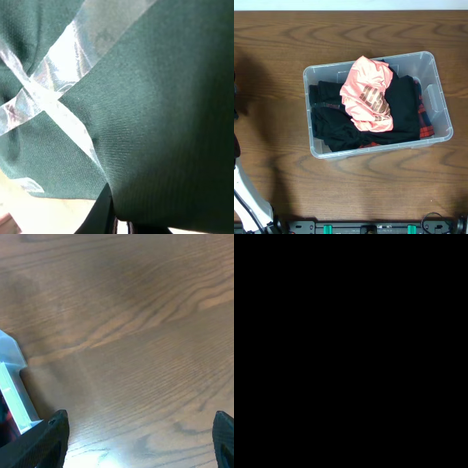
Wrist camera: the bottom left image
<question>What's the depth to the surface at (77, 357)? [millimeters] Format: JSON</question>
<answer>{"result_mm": 400}</answer>
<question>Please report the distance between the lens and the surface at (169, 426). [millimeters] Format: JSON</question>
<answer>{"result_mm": 373}</answer>
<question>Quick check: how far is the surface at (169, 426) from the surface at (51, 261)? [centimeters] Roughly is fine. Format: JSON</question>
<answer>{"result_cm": 39}</answer>
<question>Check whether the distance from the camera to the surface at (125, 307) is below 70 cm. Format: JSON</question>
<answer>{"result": true}</answer>
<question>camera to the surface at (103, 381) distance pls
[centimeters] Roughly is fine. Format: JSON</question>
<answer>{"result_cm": 39}</answer>
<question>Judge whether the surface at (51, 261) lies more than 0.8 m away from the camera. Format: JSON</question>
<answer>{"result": false}</answer>
